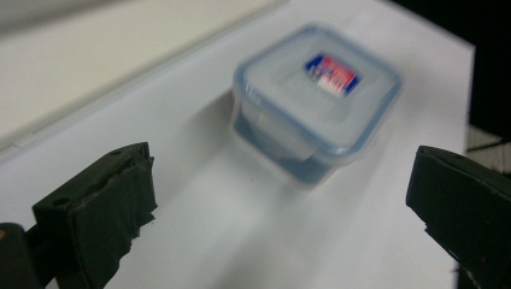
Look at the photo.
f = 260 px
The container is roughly 90 millimeters across.
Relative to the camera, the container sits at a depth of 162 millimeters.
